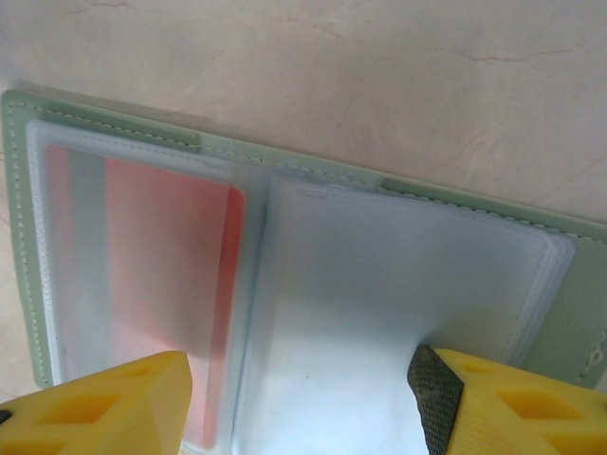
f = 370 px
How far does the camera sit from the open holder at x=379, y=313?
A: 8.7 centimetres
B: 16.8 centimetres
C: 32.3 centimetres
Answer: A
closest to cam between the spot at pixel x=70, y=82 and the spot at pixel x=514, y=423?
A: the spot at pixel x=70, y=82
B: the spot at pixel x=514, y=423
Answer: B
Compared with the red card at x=172, y=284, is the spot at pixel x=459, y=277 closer to the camera?
A: Yes
B: No
Answer: A
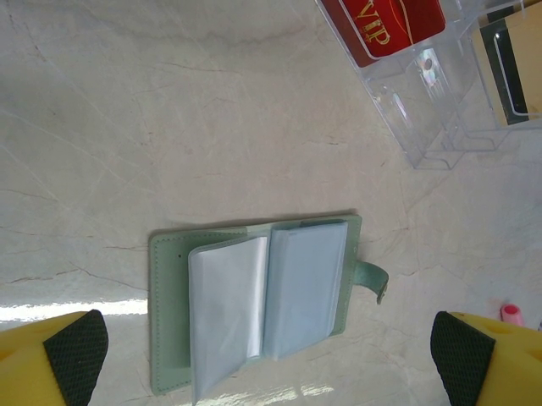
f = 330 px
How far does the camera sit from the red VIP card at x=391, y=20?
A: 9.3 centimetres
B: 19.2 centimetres
C: 39.7 centimetres
Answer: B
closest to cam between the spot at pixel x=86, y=115 and the spot at pixel x=54, y=386?
A: the spot at pixel x=86, y=115
B: the spot at pixel x=54, y=386
Answer: B
Compared with the spot at pixel x=201, y=355, is the spot at pixel x=502, y=277 closer to the camera?
A: No
B: Yes
Answer: A
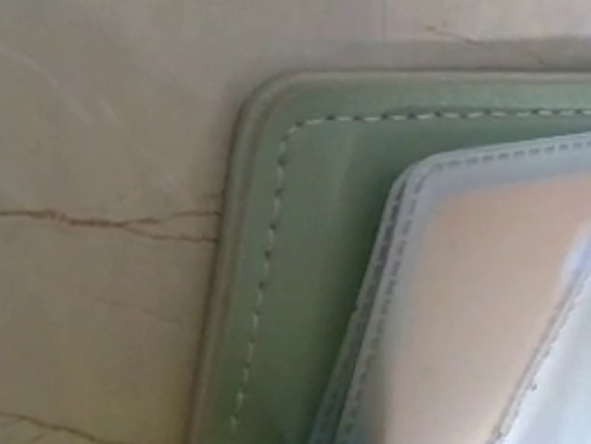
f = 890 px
How far does the camera sit from the card holder at x=295, y=211?
A: 7.9 centimetres
B: 4.7 centimetres
Answer: A
closest to cam between the spot at pixel x=297, y=152 and the spot at pixel x=517, y=284?
A: the spot at pixel x=517, y=284
B: the spot at pixel x=297, y=152
Answer: B
